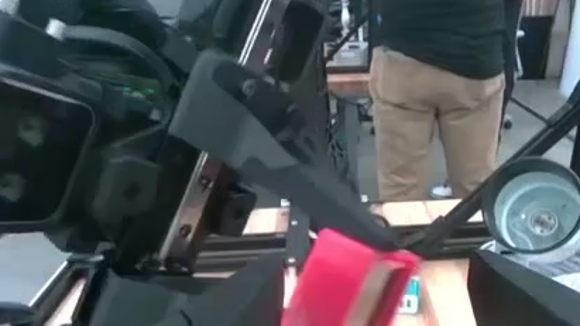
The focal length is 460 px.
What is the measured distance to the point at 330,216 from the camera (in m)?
0.12

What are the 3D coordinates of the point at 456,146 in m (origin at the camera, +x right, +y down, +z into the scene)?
(0.527, -0.053, 1.403)

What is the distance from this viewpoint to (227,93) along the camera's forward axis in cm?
14.5

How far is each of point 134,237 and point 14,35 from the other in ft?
0.23

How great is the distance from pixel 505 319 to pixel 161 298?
0.10 metres

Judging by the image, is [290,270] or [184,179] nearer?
[184,179]

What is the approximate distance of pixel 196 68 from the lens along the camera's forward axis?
0.14 metres

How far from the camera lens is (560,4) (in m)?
4.50

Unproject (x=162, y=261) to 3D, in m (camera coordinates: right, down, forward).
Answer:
(-0.045, 0.036, 0.168)

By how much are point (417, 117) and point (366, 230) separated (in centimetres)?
134.6

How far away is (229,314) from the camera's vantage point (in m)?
0.07

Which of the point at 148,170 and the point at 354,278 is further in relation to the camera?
the point at 148,170

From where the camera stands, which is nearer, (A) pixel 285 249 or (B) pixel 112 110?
(B) pixel 112 110

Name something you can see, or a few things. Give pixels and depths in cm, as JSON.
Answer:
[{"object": "person", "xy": [452, 47], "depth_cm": 125.5}, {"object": "block", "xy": [345, 301], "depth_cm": 10.7}]

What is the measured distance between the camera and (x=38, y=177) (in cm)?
14.4

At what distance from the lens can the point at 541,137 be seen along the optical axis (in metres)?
0.58

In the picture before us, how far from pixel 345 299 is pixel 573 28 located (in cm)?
547.5

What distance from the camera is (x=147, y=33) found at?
0.562ft
